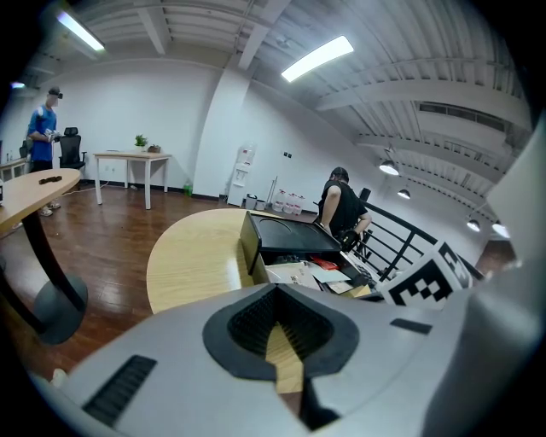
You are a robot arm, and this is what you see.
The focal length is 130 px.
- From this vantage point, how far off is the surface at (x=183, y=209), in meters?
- 1.746 m
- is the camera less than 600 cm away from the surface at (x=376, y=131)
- yes
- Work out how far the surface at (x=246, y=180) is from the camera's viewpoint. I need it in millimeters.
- 2396 mm
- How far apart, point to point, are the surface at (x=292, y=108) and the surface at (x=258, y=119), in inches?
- 32.4 in
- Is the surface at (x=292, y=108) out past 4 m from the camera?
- no
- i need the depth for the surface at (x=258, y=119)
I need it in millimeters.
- 2202 mm
